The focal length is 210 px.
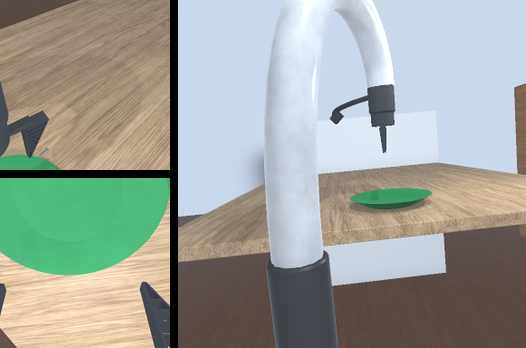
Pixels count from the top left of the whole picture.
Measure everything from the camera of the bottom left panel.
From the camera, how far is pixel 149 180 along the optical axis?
23.7 cm

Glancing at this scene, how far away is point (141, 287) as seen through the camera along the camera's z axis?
153 millimetres

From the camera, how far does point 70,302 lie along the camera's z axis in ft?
1.35

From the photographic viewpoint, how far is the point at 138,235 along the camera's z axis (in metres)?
0.28

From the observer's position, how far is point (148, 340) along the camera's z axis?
1.772 ft

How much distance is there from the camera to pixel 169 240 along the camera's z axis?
12.60 inches

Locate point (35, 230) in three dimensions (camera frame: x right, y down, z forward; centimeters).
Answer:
(-6.8, -4.4, 28.7)

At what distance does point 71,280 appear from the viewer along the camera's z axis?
0.37m

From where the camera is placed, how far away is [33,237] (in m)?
0.29

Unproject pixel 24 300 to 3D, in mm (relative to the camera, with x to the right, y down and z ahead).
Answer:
(-113, 70, 398)
